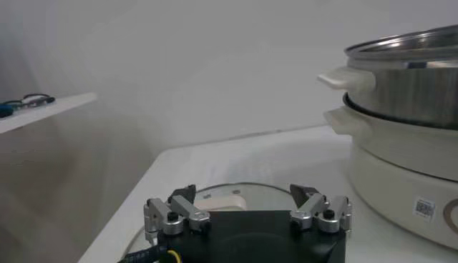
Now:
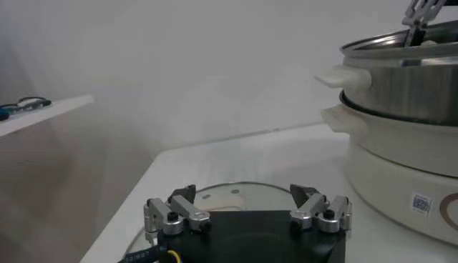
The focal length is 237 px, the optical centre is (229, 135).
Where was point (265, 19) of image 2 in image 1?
[270, 20]
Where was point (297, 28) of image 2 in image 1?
[301, 30]
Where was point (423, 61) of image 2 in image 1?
[428, 63]
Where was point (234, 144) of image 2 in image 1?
[236, 145]
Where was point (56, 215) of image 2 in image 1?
[58, 212]
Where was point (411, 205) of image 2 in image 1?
[414, 209]
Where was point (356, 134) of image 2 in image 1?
[359, 137]
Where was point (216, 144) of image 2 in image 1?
[218, 144]
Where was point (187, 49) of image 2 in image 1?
[190, 49]
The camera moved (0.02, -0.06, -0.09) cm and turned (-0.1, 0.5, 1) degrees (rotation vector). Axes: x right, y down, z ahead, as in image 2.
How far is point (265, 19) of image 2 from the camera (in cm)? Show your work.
Same point in image 1: (270, 20)
Lens distortion: small
Corrected for the turn = (270, 20) rotated by (0.1, -0.5, -1) degrees = (266, 19)
Shift in x = 266 − 265 = 1 px, too small to triangulate
Estimated depth ≈ 57.9 cm
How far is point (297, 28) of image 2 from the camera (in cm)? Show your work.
Same point in image 1: (301, 30)
Lens distortion: small
Corrected for the turn = (301, 30) rotated by (0.1, -0.5, -1) degrees = (297, 29)
Shift in y = 29 − 28 = 1 px, too small to triangulate
Estimated depth ≈ 58.3 cm
